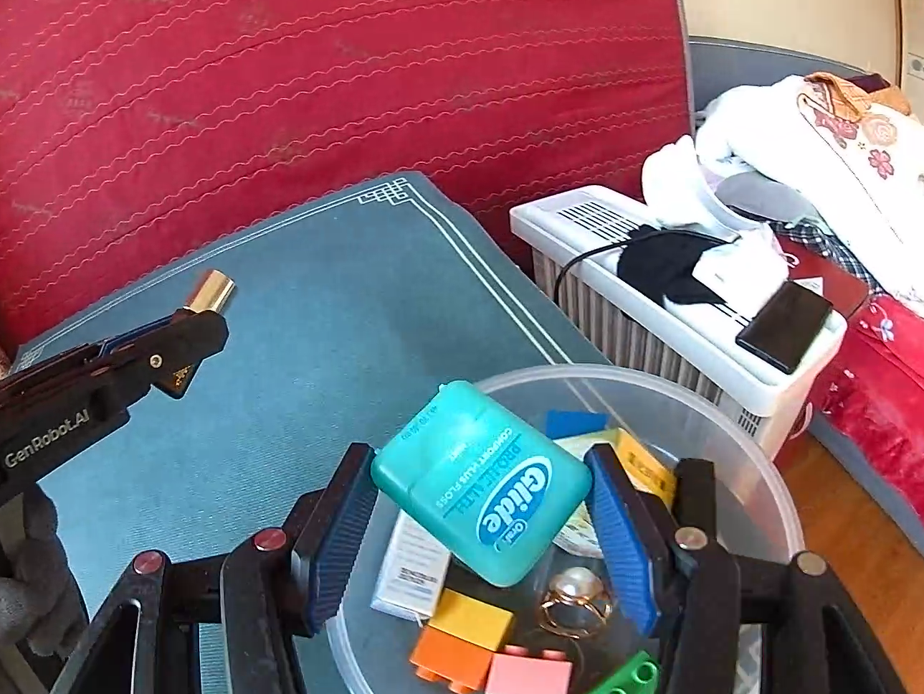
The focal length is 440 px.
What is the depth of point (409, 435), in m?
0.11
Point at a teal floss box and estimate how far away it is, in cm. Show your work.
Position in the image: (479, 481)
Edge pixels: (434, 538), (523, 419)
Apparent size = sqrt((523 - 434)^2 + (538 - 419)^2) = 149 px
Physical size ≈ 3.8 cm
Distance from the camera = focal length * physical size / apparent size = 440 * 3.8 / 149 = 11.2 cm
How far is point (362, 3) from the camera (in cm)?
53.3
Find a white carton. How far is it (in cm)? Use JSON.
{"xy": [415, 559], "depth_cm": 16.7}
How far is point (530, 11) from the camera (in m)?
0.65
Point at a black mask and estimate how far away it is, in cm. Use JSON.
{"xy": [667, 273], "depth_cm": 50.7}
